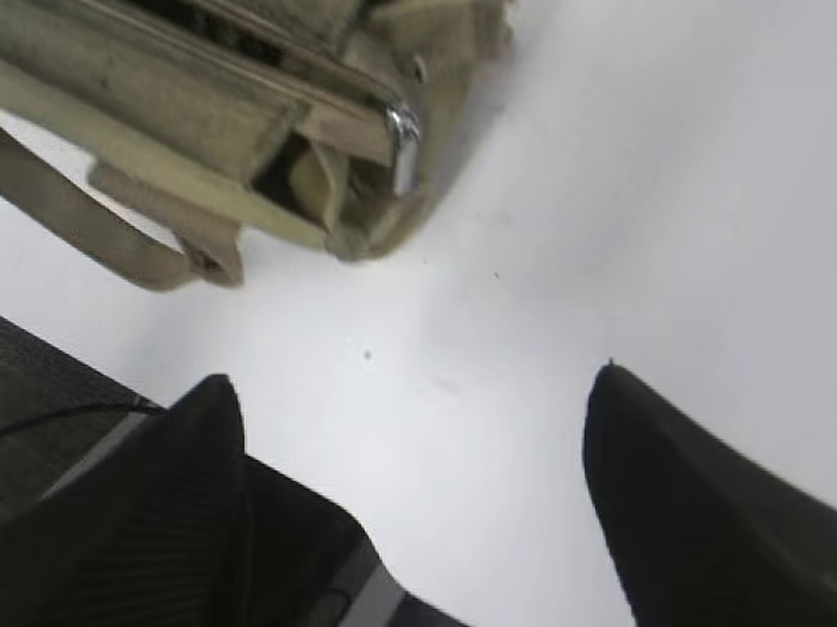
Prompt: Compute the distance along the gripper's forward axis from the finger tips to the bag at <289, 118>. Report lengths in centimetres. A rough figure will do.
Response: 8 cm from the fingertips.

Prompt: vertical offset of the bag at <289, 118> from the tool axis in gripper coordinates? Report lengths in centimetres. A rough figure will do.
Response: It's 4 cm up in the gripper's frame.

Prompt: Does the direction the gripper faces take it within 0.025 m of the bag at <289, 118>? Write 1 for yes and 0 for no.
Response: 0

